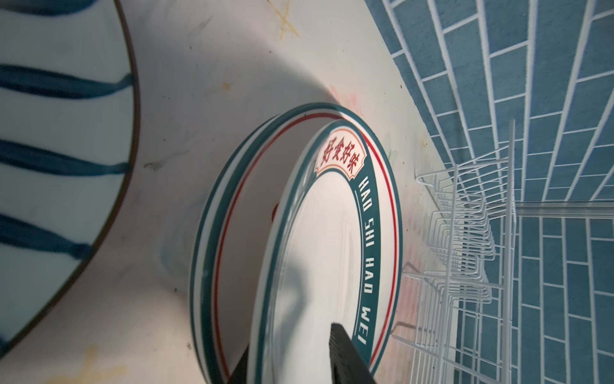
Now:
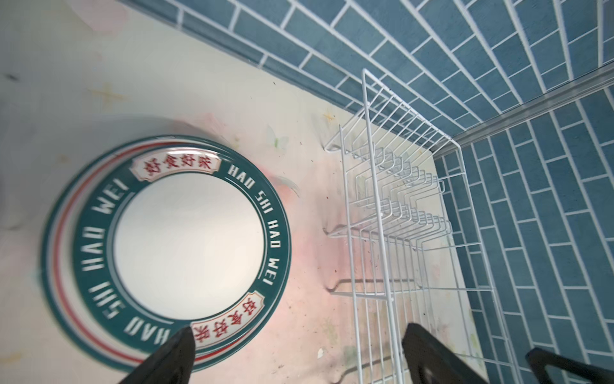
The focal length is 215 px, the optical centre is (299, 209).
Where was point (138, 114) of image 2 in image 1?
[302, 63]
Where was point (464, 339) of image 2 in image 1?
out of view
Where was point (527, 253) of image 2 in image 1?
[521, 335]
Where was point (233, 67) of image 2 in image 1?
[380, 50]
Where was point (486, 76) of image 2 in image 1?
[565, 167]
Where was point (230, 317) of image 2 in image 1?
hidden
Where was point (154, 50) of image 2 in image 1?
out of view
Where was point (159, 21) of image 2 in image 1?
out of view
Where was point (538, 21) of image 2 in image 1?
out of view
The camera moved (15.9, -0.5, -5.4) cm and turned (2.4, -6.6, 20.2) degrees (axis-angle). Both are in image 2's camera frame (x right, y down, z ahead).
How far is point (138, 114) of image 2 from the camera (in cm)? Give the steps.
Match in image 1: (302, 63)
Lens distortion: small, but non-square pixels can throw off triangulation
Depth by eye ≈ 23.1 cm
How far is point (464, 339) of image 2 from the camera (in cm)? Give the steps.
Match in image 1: out of view, so can't triangulate
Depth by eye ≈ 52.9 cm
